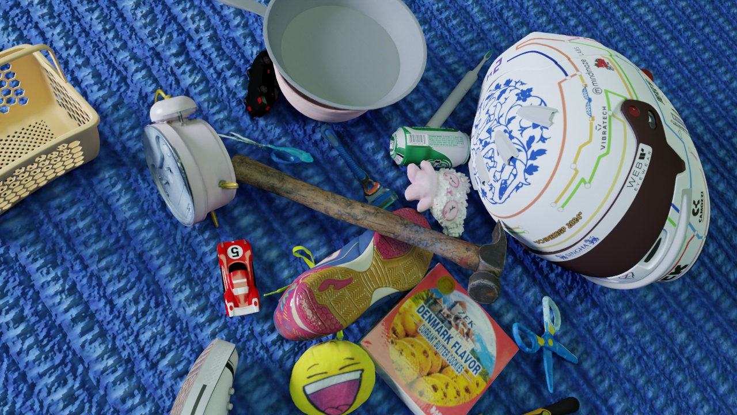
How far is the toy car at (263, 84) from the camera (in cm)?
69.1
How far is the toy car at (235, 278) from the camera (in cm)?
60.5
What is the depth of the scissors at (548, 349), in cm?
66.6
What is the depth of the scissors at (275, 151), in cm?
63.8
